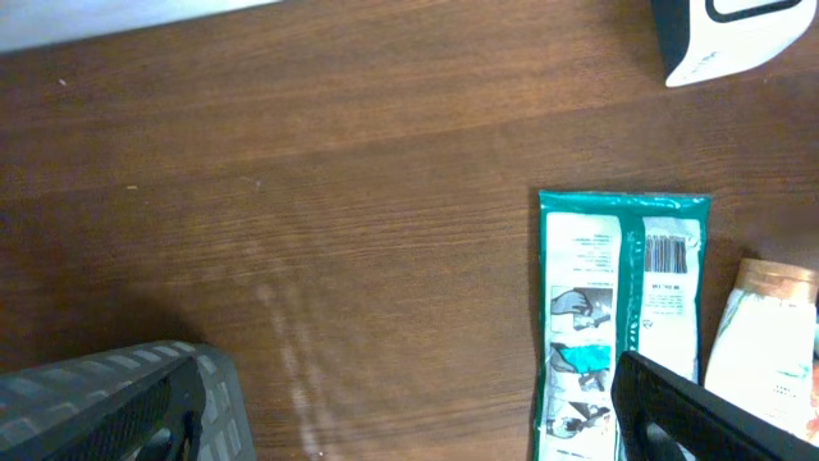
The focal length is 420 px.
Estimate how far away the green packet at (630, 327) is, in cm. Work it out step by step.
Physical size ≈ 12.8 cm
Edges: (540, 325), (696, 330)
Apparent size = √((696 - 540)² + (330 - 325)²) = 156 px
Distance from the camera = focal length · physical size / apparent size = 420 · 12.8 / 156 = 34.5 cm
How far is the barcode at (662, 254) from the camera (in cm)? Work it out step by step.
Physical size ≈ 3.3 cm
Edges: (645, 254), (685, 254)
Apparent size = 685 - 645 = 40 px
Distance from the camera = focal length · physical size / apparent size = 420 · 3.3 / 40 = 34.6 cm
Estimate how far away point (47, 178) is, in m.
0.40
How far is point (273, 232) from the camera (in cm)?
38.5
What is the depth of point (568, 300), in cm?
34.6
